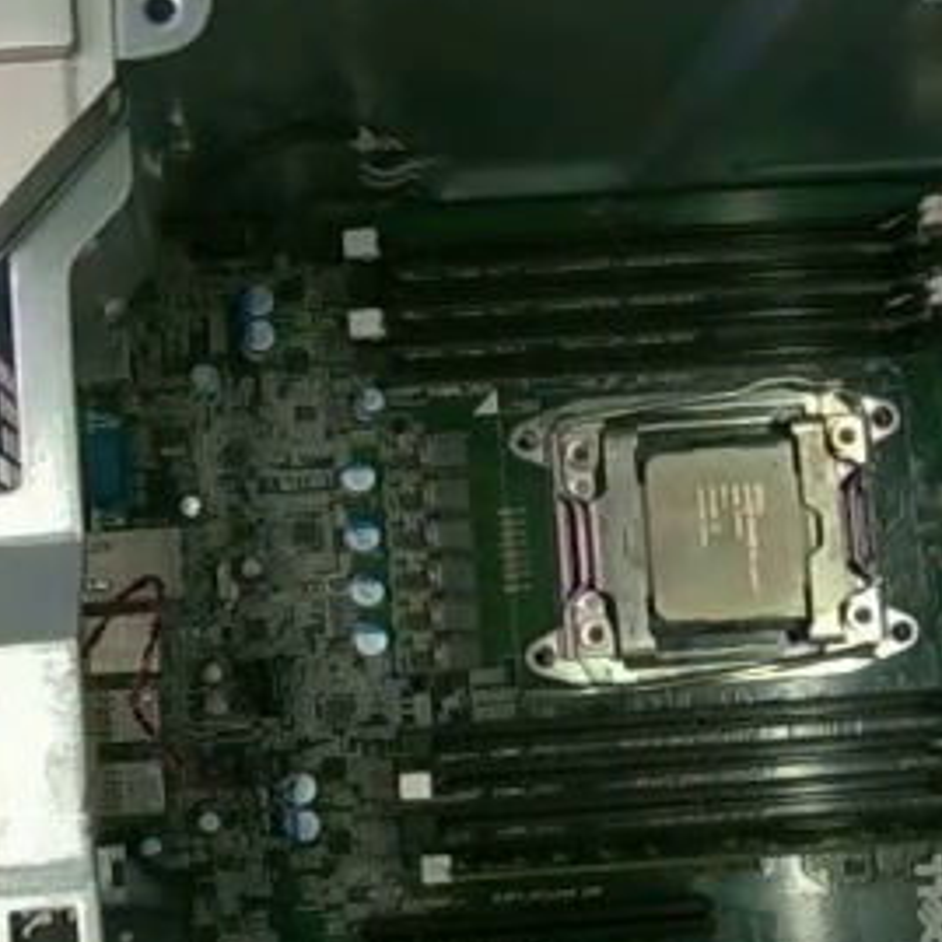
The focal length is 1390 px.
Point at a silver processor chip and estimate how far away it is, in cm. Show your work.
Position in the image: (730, 523)
Edge pixels: (721, 446), (734, 621)
Size in the image = sqrt((734 - 721)^2 + (621 - 446)^2) = 175 px
True size ≈ 4.5 cm
Depth = focal length * true size / size in the image = 1390 * 4.5 / 175 = 35.7 cm
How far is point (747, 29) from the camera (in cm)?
25.7
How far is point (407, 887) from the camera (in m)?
0.355
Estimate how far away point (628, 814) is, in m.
0.355
